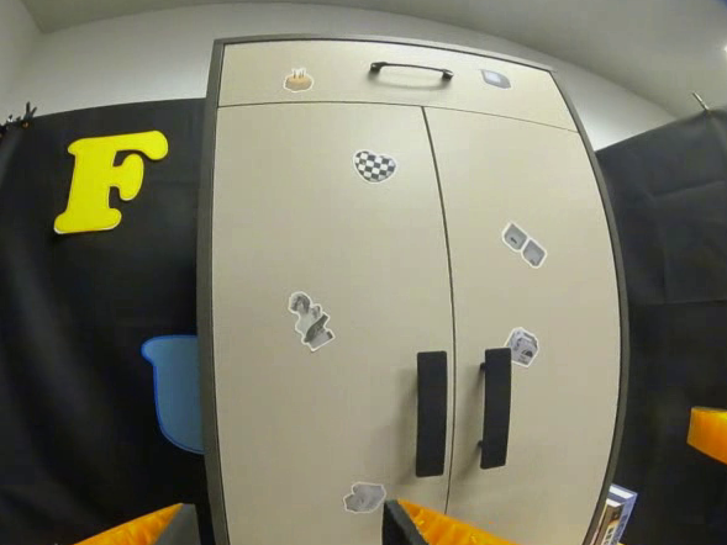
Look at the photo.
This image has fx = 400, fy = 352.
distance camera the dark handle near (409, 68)
Use millimetres. The dark handle near (409, 68) sits about 504 mm away.
Can you tell me whether the spot at pixel (557, 248) or the dark handles near (431, 413) is closer to the camera? The dark handles near (431, 413) sit closer.
What's the difference between how far the spot at pixel (98, 333) is and how far the spot at pixel (296, 199) is from the camera? Use millimetres. Something like 339 mm.
The spot at pixel (180, 295) is how far from the camera? Use millimetres. About 858 mm.
Check: the spot at pixel (495, 487) nearer than 300 mm to camera? (yes/no) no
What distance separates the spot at pixel (296, 199) from the spot at pixel (557, 248)? Use millimetres. Around 326 mm.
